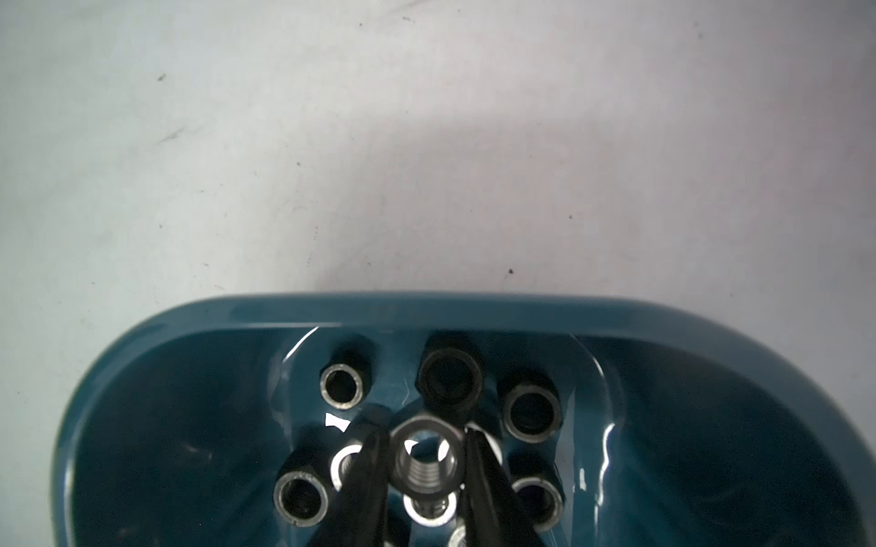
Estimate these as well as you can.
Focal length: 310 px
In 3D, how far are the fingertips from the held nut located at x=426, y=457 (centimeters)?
That's about 0.6 centimeters.
